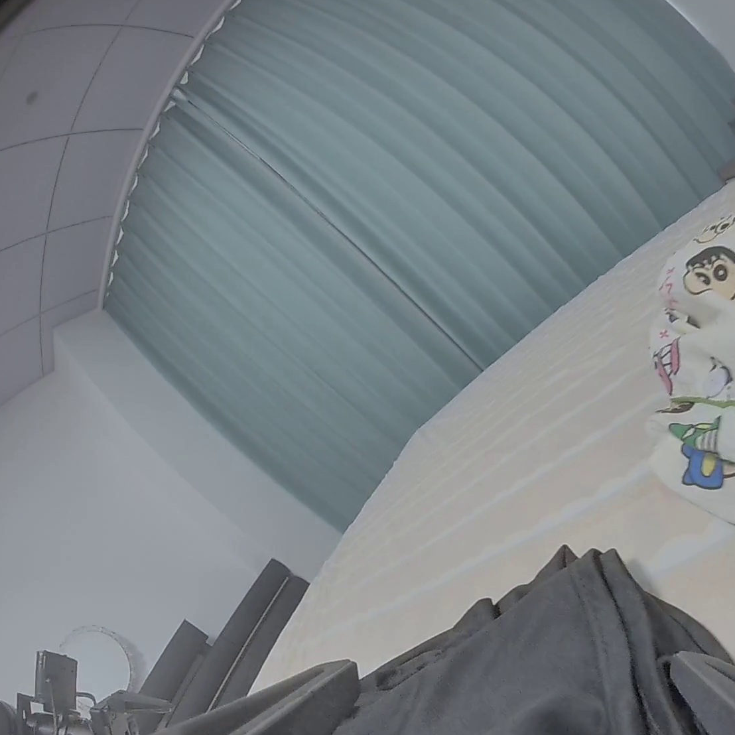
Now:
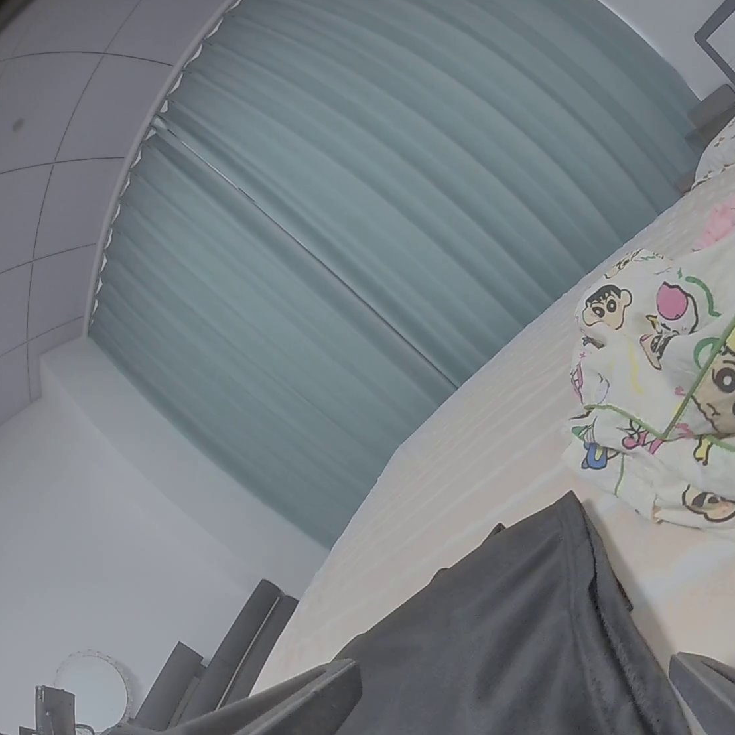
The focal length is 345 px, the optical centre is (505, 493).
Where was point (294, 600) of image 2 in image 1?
[303, 583]
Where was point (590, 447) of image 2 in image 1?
[696, 456]
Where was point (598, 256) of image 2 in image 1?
[636, 238]
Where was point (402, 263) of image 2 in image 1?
[428, 239]
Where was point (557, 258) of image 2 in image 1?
[591, 240]
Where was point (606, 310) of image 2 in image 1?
[713, 277]
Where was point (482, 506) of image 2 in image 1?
[527, 514]
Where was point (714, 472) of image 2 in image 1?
out of view
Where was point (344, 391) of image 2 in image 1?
[362, 370]
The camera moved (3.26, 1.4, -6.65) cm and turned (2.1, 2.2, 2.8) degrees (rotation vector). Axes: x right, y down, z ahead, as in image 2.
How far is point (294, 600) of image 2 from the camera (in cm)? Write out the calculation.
In image 1: (303, 583)
Lens distortion: too large to triangulate
Estimated depth ~ 202.6 cm
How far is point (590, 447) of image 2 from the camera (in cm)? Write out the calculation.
In image 1: (696, 456)
Lens distortion: too large to triangulate
Estimated depth ~ 23.8 cm
